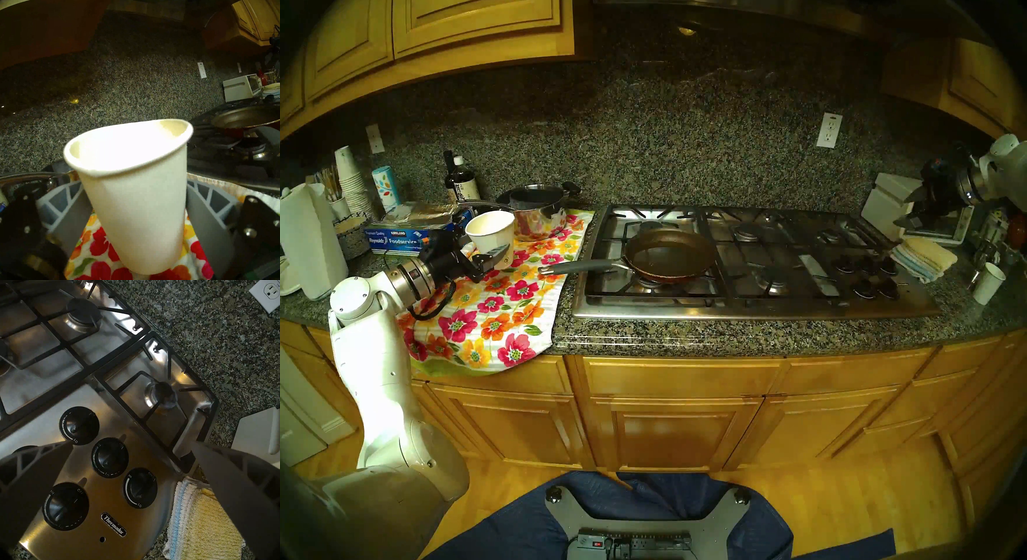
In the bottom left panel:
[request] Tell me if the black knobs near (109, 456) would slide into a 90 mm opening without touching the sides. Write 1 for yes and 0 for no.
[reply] 1
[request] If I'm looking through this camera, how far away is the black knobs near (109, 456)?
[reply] The black knobs near (109, 456) sits about 28.7 cm away.
